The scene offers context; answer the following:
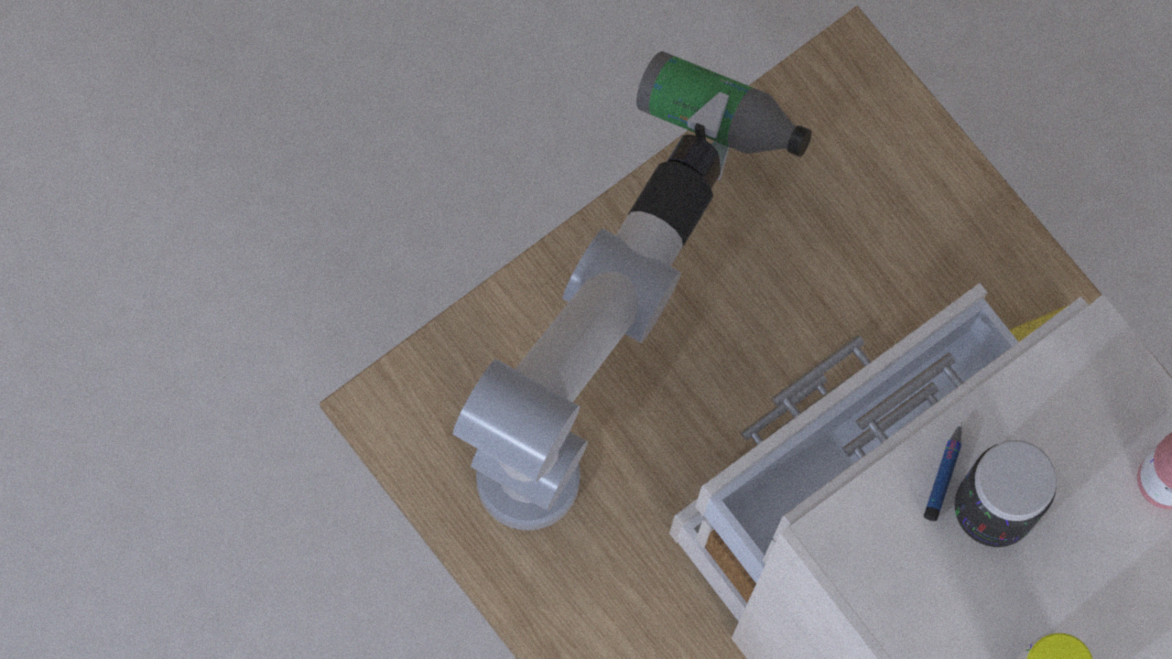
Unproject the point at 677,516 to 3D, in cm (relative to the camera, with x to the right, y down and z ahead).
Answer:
(9.2, 19.0, 322.3)

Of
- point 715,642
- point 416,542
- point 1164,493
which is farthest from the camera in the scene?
point 416,542

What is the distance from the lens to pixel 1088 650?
2.64 meters

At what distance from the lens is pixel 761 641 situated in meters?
3.16

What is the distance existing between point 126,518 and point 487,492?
3.051ft

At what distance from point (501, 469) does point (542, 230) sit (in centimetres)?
105.1

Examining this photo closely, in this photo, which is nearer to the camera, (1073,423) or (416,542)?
(1073,423)

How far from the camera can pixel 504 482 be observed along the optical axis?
320.1cm

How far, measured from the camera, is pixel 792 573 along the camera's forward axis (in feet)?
9.28

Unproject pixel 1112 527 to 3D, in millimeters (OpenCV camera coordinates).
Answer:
(460, 173, 2776)

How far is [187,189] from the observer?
4201 mm

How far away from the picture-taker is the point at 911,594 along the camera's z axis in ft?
9.04

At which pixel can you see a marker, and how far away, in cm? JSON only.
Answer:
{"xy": [944, 475], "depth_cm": 277.0}

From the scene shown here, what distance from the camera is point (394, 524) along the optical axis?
13.431 feet

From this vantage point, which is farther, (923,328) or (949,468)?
(923,328)

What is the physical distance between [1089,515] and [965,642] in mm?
159

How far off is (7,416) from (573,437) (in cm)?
117.5

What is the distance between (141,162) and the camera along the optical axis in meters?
4.21
